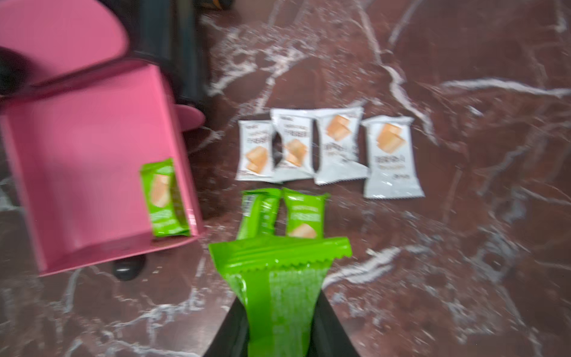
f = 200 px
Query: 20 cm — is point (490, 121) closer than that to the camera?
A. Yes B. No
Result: B.
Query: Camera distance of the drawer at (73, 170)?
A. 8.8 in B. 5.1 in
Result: A.
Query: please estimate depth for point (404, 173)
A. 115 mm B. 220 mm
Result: B.
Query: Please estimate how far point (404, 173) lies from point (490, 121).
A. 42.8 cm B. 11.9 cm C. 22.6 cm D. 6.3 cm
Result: B.
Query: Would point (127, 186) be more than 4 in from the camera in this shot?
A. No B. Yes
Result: B.
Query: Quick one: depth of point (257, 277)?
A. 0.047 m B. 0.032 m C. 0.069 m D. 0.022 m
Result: C.
